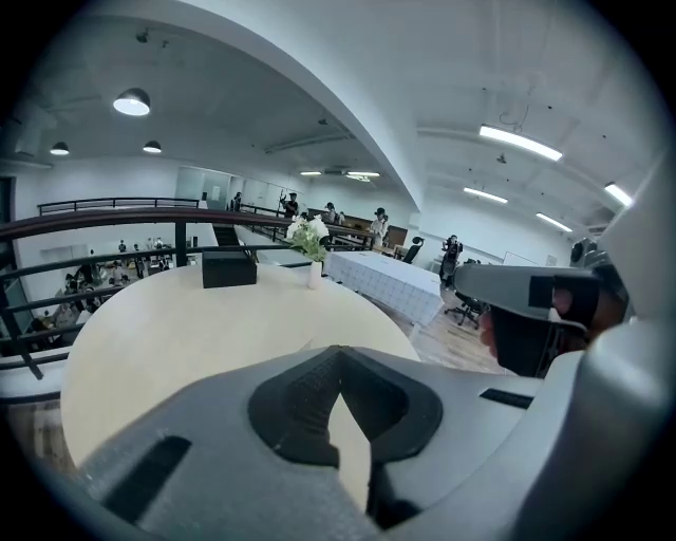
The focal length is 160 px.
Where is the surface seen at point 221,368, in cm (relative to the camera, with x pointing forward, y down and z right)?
(24.4, 19.9, -23.0)

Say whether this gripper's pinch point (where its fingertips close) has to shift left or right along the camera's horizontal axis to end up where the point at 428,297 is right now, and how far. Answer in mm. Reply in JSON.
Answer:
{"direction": "right", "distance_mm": 614}

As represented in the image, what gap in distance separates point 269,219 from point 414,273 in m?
1.369

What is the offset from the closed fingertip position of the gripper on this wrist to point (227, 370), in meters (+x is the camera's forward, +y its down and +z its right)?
(0.136, 0.149, -0.224)

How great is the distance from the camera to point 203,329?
313 millimetres

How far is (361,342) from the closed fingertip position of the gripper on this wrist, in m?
0.368

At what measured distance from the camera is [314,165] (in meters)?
5.543

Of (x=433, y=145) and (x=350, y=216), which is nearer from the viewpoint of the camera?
(x=433, y=145)

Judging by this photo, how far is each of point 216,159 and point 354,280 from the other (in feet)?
18.746

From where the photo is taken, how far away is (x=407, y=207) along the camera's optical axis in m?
5.099

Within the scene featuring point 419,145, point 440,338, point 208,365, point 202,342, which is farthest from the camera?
point 419,145

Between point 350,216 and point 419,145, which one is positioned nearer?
point 419,145

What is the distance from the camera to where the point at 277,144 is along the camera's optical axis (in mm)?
4308

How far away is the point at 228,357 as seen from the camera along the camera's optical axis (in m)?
0.273

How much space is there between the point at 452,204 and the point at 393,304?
5.134 m

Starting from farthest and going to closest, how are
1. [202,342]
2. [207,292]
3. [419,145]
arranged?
[419,145], [207,292], [202,342]

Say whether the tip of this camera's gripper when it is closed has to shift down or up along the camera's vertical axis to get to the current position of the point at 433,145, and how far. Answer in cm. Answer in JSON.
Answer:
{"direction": "up", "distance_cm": 280.7}

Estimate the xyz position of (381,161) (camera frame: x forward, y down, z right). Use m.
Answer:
(2.017, -1.554, 0.644)

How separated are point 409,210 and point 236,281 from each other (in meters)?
5.759

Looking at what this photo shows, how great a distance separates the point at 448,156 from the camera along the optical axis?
115.53 inches

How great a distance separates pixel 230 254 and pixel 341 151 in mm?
4941

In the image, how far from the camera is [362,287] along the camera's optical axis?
4.221 ft

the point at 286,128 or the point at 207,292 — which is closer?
the point at 207,292

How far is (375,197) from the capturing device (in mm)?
5459

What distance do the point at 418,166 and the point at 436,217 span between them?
2.122 m

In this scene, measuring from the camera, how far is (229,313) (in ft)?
1.309

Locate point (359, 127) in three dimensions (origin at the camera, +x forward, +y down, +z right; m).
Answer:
(1.311, -1.442, 0.228)
